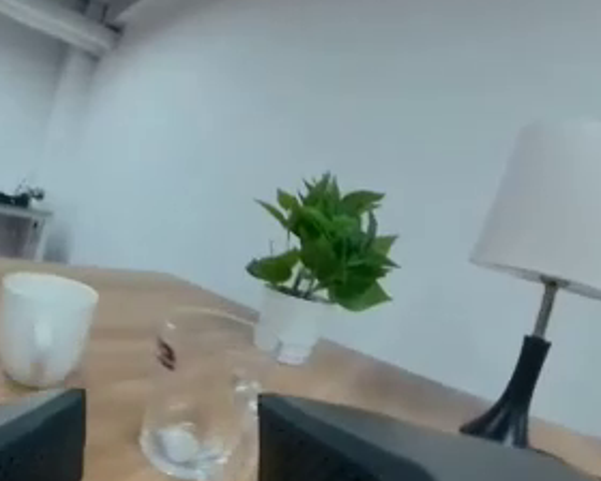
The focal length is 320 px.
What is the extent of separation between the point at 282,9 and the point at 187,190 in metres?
1.058

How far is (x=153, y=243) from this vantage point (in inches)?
68.35

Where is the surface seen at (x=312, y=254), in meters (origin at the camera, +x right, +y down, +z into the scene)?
(0.017, 0.019, 0.462)

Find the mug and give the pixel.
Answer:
[46,327]

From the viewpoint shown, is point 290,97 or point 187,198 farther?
point 187,198

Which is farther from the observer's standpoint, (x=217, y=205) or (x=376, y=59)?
(x=217, y=205)

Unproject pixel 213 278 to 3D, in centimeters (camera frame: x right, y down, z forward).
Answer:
(-39.8, 18.0, 149.6)

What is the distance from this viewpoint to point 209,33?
5.675 feet

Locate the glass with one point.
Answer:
(198, 398)

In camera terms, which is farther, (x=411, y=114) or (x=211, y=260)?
(x=211, y=260)

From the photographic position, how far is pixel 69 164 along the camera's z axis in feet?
7.963

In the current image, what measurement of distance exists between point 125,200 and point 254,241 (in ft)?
3.609

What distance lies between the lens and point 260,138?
146.3 centimetres

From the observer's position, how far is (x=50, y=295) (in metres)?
0.216

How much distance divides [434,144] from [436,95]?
178 millimetres

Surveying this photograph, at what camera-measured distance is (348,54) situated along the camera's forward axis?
4.255 ft

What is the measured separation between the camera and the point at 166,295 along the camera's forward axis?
64.1 cm

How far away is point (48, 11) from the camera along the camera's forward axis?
71.81 inches

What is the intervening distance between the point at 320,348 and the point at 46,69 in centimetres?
361.6
